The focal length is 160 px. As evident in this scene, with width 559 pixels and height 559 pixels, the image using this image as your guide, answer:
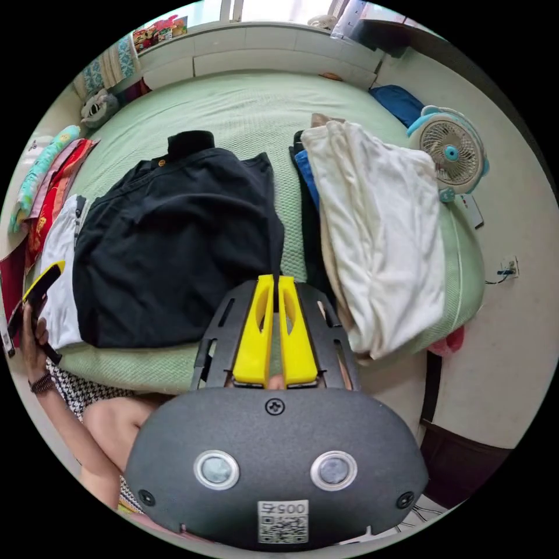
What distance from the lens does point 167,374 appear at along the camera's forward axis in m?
0.23

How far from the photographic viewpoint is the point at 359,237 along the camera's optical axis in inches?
6.97

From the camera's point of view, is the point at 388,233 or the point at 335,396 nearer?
the point at 335,396

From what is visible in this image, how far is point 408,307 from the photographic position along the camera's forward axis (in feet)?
0.58

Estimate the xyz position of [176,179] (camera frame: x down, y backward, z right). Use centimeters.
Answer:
(-21.1, -25.1, -21.1)

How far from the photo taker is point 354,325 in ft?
0.56

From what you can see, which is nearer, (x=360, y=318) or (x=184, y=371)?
(x=360, y=318)

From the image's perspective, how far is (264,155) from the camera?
0.970 feet

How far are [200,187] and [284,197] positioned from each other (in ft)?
0.53

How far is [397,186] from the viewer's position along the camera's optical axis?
0.19 m

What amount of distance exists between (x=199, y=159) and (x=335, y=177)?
0.889 ft

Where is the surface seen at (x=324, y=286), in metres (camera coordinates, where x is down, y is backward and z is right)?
(0.003, -0.236, 0.065)

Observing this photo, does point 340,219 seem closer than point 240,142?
Yes

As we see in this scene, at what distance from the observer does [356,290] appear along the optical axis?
166 mm

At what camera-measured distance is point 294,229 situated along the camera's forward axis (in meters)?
0.29

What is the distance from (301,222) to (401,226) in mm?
159

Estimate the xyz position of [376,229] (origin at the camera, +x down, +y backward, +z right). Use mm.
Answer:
(-64, -167, 113)

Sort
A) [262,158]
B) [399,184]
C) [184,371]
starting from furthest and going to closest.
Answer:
1. [262,158]
2. [184,371]
3. [399,184]

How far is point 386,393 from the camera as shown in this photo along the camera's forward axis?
0.75m

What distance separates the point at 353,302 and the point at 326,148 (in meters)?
0.20

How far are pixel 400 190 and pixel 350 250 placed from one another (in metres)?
0.15

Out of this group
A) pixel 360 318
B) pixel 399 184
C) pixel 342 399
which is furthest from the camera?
pixel 399 184

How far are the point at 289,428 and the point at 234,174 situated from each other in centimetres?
32.7
